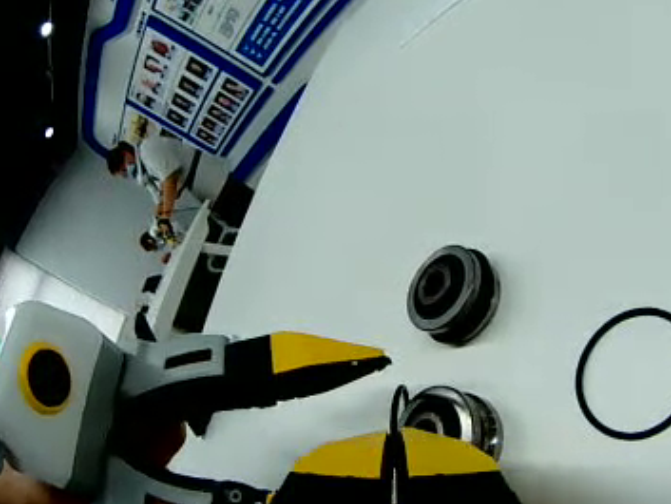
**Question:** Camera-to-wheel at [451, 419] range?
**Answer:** 130mm

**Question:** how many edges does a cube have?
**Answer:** twelve edges

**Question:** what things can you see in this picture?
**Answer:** there's a gripper with yellow and black tips, two round metal parts, a thin black ring, a white table, people in the background and a wall display with photos.

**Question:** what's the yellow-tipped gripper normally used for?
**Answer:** it's used for grabbing and holding objects.

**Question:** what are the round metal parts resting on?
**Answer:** a white table

